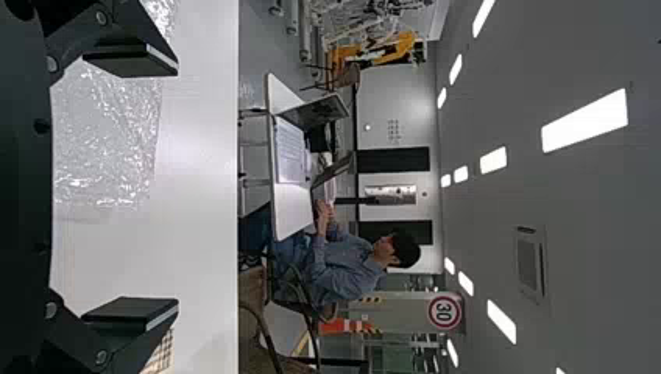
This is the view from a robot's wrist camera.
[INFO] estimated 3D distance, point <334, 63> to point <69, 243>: 633.0 cm.
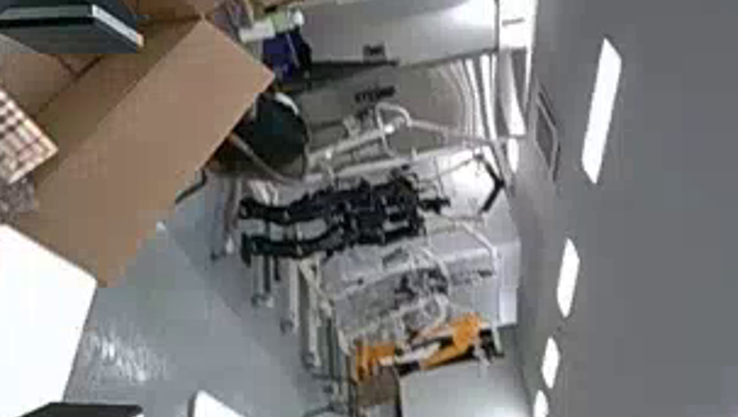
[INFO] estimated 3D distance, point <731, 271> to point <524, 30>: 306.8 cm.
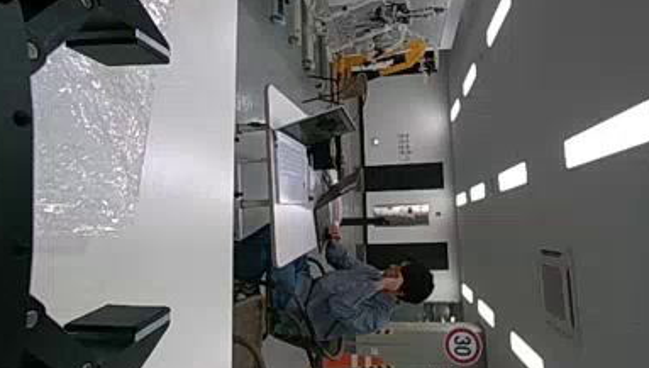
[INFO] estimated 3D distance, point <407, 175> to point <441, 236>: 126.3 cm.
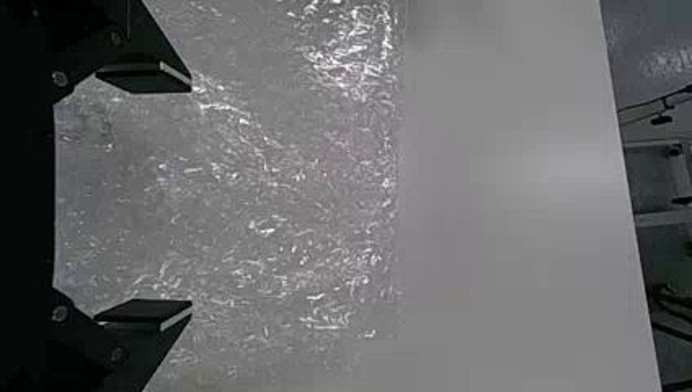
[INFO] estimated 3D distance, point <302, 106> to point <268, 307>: 13.0 cm.
